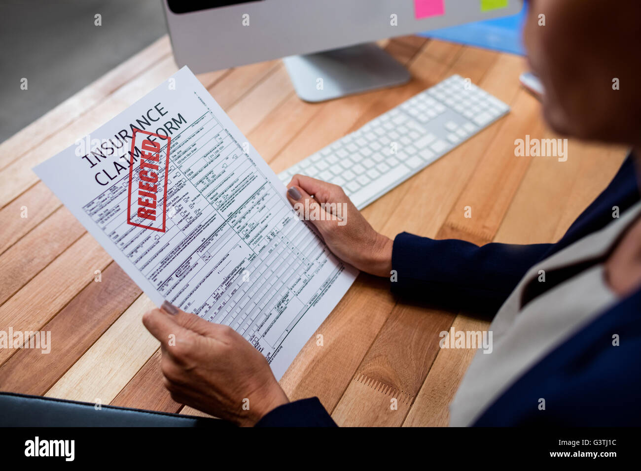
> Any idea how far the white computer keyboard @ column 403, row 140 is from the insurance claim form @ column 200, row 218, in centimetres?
About 34.5 cm apart.
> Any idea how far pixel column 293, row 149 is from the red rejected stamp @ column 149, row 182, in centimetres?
About 28.6 cm apart.
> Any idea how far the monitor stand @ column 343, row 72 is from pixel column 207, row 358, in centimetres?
About 55.3 cm apart.
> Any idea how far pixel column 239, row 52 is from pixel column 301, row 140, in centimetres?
About 14.5 cm apart.
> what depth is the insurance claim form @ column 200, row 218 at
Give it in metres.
Approximately 0.598 m.
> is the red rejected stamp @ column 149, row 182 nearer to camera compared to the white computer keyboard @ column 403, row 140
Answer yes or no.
Yes.
